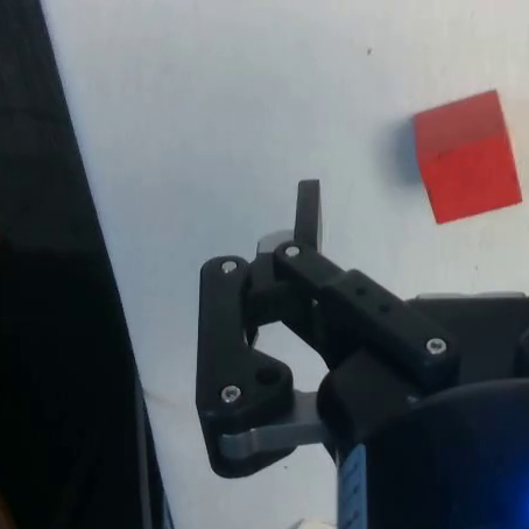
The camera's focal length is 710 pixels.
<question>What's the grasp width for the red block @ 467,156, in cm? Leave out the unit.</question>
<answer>4.9</answer>
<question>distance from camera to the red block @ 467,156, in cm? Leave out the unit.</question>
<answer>38.0</answer>
